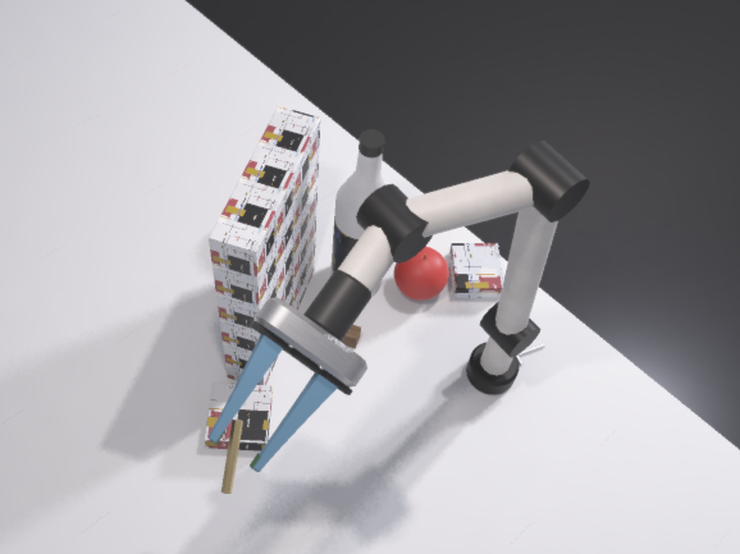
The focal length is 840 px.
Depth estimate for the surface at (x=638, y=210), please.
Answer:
Approximately 2550 mm.
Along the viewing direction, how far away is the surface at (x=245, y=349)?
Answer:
1060 mm from the camera.
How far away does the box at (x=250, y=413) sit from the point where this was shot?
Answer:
Its depth is about 1087 mm.
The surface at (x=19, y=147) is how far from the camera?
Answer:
About 1338 mm.
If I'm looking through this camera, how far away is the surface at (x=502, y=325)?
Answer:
1033 mm, roughly.
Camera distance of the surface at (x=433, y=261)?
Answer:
Approximately 1190 mm.
